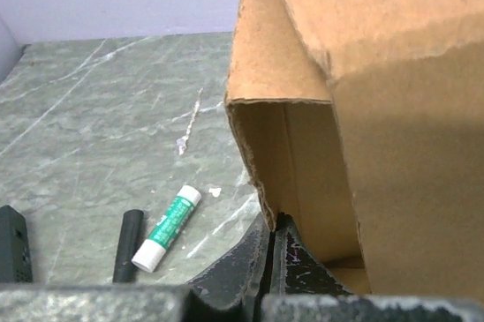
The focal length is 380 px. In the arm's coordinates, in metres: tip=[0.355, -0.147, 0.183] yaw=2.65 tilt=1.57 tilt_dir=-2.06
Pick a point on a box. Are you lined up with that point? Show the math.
Box: at (449, 86)
Spot straight below the gripper: (278, 219)
Offset right in the image ≈ 0.037 m
Offset up in the image ≈ -0.028 m (measured parallel to the ground, though from here the point appears above the landing spot)
Image right, in the arm's axes = (cos(yaw), sin(yaw)) = (cos(2.65), sin(2.65)) = (-0.882, 0.472)
Image up, in the arm's axes = (-sin(yaw), cos(yaw)) = (-0.472, -0.882)
Move = offset right × image right + offset up × image up = 0.037 × (-0.882, 0.472) + (-0.028) × (-0.472, -0.882) = (-0.019, 0.042) m
Goal = tip + move = (0.355, -0.147) + (-0.019, 0.042) = (0.336, -0.105) m
Distance to move = √((-0.019)² + 0.042²) = 0.046 m
Lined up (within 0.02 m)? 0.046 ≥ 0.02, so no
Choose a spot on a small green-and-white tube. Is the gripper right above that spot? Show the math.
Small green-and-white tube: at (153, 249)
Spot straight below the gripper: (278, 219)
Offset right in the image ≈ -0.120 m
Offset up in the image ≈ 0.069 m (measured parallel to the ground, though from here the point appears below the landing spot)
Image right, in the arm's axes = (cos(yaw), sin(yaw)) = (cos(2.65), sin(2.65)) = (-0.882, 0.472)
Image up, in the arm's axes = (-sin(yaw), cos(yaw)) = (-0.472, -0.882)
Move = offset right × image right + offset up × image up = -0.120 × (-0.882, 0.472) + 0.069 × (-0.472, -0.882) = (0.073, -0.117) m
Goal = tip + move = (0.355, -0.147) + (0.073, -0.117) = (0.428, -0.264) m
Distance to move = √(0.073² + (-0.117)²) = 0.138 m
Lined up (within 0.02 m)? 0.138 ≥ 0.02, so no
